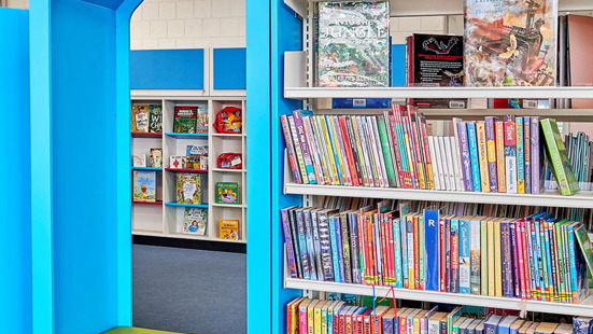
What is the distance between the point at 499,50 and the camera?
8.85ft

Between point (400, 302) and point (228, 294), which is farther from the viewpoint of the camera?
point (228, 294)

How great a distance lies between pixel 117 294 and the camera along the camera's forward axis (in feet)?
12.1

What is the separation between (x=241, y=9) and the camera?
9.46 m

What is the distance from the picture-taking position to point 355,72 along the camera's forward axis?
282 centimetres

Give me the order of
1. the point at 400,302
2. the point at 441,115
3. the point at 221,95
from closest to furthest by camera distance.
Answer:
the point at 400,302, the point at 441,115, the point at 221,95

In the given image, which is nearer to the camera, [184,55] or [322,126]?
[322,126]

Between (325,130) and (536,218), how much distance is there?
726mm

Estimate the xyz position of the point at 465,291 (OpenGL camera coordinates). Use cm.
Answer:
(54, -40, -276)

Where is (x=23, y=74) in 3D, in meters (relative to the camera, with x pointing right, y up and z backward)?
(-1.13, 0.38, -3.25)

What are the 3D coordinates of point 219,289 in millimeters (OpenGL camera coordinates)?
(-637, -1000, -6669)

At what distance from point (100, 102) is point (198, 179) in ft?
18.3

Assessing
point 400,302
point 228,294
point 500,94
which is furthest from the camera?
point 228,294

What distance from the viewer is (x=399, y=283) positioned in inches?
110

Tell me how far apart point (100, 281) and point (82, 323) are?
0.21m

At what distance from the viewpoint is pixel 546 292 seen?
2.69m

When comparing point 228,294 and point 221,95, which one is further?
point 221,95

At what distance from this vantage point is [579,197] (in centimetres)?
263

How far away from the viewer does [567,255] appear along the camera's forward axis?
2.66 meters

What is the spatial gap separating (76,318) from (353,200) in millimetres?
1262

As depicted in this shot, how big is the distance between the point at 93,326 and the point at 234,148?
5.45 m

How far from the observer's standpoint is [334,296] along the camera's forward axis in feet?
10.4

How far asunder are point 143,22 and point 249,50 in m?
7.18
